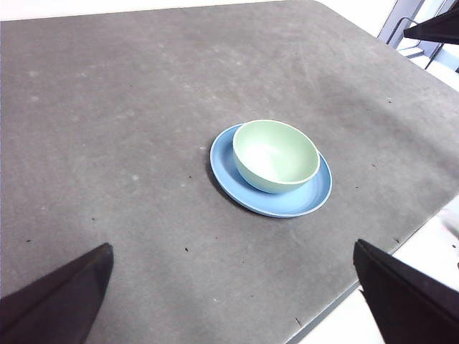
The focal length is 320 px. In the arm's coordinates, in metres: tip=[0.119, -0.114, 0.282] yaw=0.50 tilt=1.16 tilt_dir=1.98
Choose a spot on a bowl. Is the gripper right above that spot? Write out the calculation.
Bowl: at (276, 154)
Spot straight below the gripper: below the picture
Offset right in the picture ≈ 0.117 m
Offset up in the picture ≈ 0.345 m
Picture right, in the arm's axes = (cos(yaw), sin(yaw)) = (cos(0.50), sin(0.50)) = (0.878, 0.479)
Picture up, in the arm's axes = (-sin(yaw), cos(yaw)) = (-0.479, 0.878)
Move = offset right × picture right + offset up × picture up = 0.117 × (0.878, 0.479) + 0.345 × (-0.479, 0.878) = (-0.063, 0.359) m
Goal = tip + move = (0.119, -0.114) + (-0.063, 0.359) = (0.056, 0.245) m
Length of the move = √((-0.063)² + 0.359²) = 0.364 m
Lined up (within 0.02 m)? 0.364 ≥ 0.02, so no
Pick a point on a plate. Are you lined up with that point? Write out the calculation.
Plate: at (314, 194)
Spot straight below the gripper: below the picture
Offset right in the picture ≈ 0.173 m
Offset up in the picture ≈ 0.270 m
Picture right, in the arm's axes = (cos(yaw), sin(yaw)) = (cos(0.50), sin(0.50)) = (0.878, 0.479)
Picture up, in the arm's axes = (-sin(yaw), cos(yaw)) = (-0.479, 0.878)
Move = offset right × picture right + offset up × picture up = 0.173 × (0.878, 0.479) + 0.270 × (-0.479, 0.878) = (0.023, 0.320) m
Goal = tip + move = (0.119, -0.114) + (0.023, 0.320) = (0.142, 0.206) m
Length of the move = √(0.023² + 0.320²) = 0.321 m
Lined up (within 0.02 m)? 0.321 ≥ 0.02, so no
